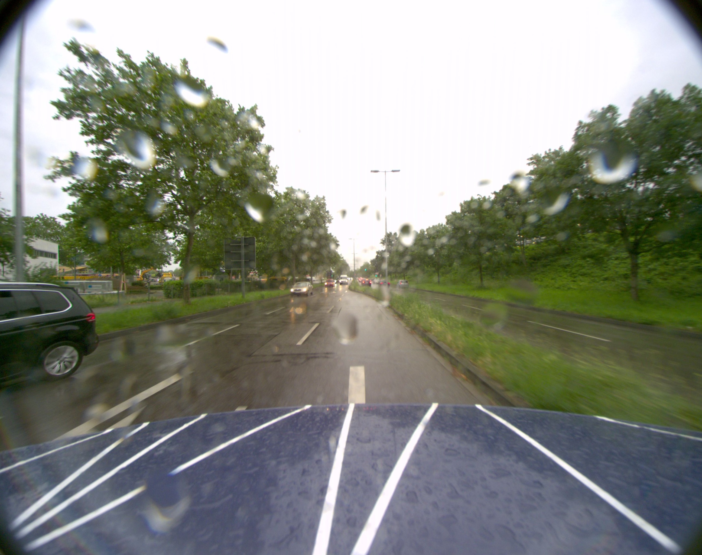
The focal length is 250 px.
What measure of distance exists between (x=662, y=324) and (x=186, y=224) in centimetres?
2169

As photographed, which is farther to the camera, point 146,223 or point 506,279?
point 506,279

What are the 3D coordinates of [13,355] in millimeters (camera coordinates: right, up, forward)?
(-4891, -1088, 3556)

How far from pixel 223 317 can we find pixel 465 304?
46.9 feet

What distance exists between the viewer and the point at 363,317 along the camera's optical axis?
1071 cm

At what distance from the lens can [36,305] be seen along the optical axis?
402 cm

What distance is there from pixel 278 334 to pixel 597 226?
15.1 metres

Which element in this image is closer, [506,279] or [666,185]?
[666,185]

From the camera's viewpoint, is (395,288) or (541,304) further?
(395,288)

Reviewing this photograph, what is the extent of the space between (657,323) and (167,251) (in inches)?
1738

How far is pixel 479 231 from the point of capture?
944 inches

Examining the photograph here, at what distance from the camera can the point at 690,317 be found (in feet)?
29.3

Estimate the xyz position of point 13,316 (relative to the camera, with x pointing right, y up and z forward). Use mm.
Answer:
(-5200, -551, 3777)

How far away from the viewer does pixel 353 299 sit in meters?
20.3

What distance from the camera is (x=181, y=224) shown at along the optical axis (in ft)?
47.2

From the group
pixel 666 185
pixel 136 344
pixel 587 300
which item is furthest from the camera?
pixel 587 300

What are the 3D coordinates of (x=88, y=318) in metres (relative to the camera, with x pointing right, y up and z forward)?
(-4.99, -0.72, 4.66)

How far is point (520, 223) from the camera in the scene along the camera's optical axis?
27.6 m

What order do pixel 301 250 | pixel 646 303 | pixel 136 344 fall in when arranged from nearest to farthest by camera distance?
pixel 136 344 < pixel 646 303 < pixel 301 250

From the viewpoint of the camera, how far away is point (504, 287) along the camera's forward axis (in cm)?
2668

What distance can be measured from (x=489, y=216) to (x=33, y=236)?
37.1m

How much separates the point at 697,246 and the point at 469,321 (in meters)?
10.5

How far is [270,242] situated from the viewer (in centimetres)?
3411
